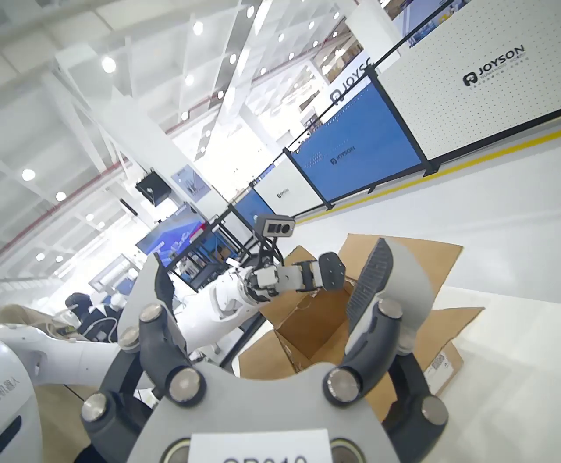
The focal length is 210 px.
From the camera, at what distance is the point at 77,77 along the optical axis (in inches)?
131.52

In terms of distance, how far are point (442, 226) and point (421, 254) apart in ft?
4.753

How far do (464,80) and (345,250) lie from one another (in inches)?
79.43

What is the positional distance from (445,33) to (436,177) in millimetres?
1174

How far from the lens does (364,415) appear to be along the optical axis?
5.5 cm

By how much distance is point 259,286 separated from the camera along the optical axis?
1.138 ft

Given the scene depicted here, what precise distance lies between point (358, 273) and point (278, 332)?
270 millimetres

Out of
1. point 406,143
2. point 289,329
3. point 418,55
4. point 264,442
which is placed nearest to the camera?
point 264,442

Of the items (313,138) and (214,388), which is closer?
(214,388)

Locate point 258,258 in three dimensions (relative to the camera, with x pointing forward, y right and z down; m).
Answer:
(0.406, -0.028, 0.052)

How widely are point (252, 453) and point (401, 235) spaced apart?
198.7 centimetres

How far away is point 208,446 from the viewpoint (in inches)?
1.96

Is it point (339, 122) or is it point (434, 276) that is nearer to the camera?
point (434, 276)

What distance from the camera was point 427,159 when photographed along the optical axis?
2101 millimetres

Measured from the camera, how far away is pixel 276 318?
603 millimetres

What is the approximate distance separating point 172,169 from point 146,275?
428.2 cm

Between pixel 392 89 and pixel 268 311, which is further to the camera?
pixel 392 89

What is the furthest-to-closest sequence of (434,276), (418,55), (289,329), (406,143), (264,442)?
(406,143) → (418,55) → (289,329) → (434,276) → (264,442)

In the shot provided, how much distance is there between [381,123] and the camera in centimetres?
208.4

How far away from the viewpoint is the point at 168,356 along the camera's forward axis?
66 mm

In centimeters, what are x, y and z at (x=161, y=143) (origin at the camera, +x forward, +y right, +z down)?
(384.0, -204.1, -162.2)

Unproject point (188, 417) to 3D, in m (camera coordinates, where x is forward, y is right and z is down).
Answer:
(0.055, -0.022, 0.049)

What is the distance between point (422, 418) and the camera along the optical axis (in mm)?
61
